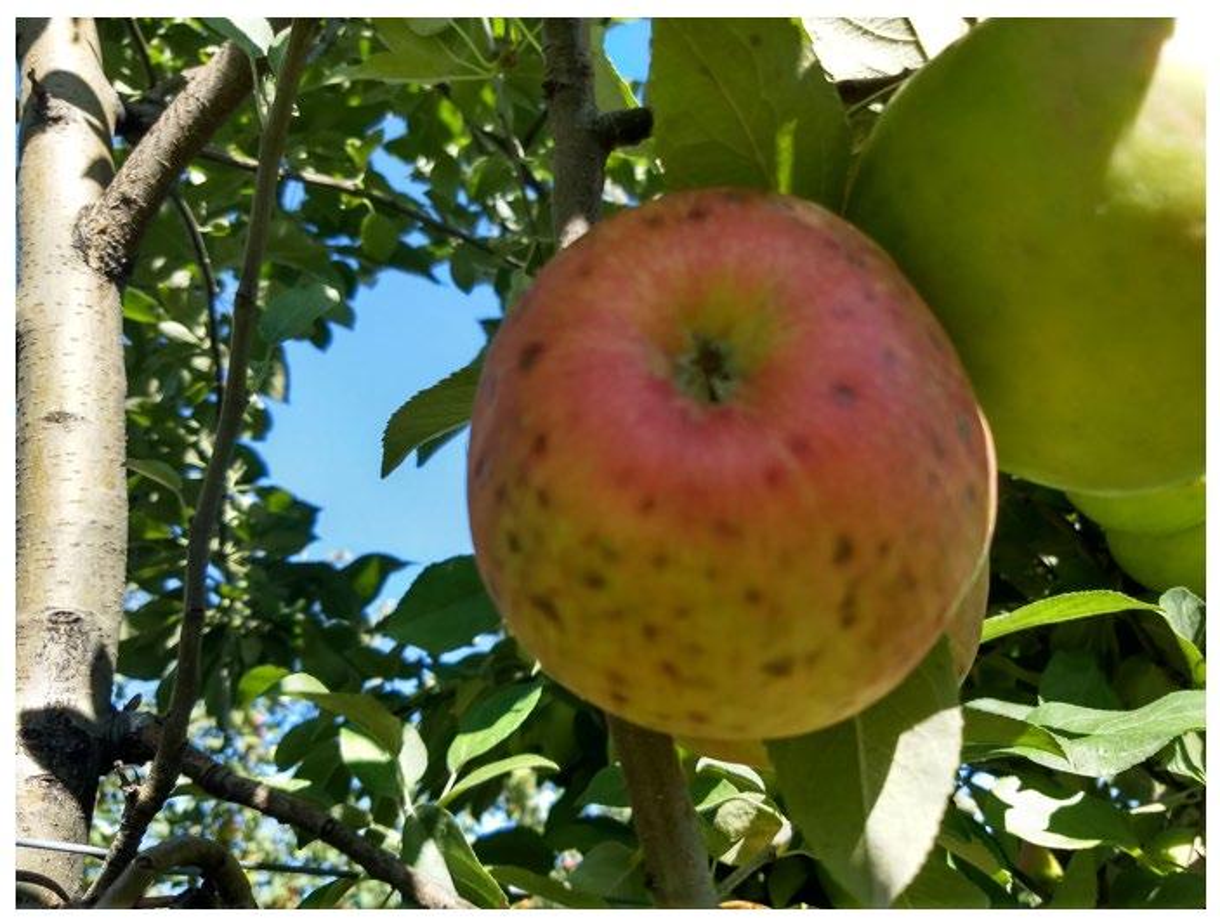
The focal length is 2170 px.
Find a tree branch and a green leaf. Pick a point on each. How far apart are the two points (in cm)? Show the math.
Tree branch: at (571, 221), depth ~ 37.5 cm
Green leaf: at (878, 781), depth ~ 35.0 cm
Gap in the image plane ~ 10.5 cm
Depth gap = 37.5 - 35.0 = 2.5 cm
Straight-line distance = sqrt(gap in the image plane**2 + depth gap**2) = sqrt(10.5**2 + 2.5**2) = 10.8 cm
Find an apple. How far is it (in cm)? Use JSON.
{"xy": [728, 471], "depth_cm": 30.9}
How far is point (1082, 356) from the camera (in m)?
0.349
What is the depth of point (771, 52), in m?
0.366
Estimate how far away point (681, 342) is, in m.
0.331
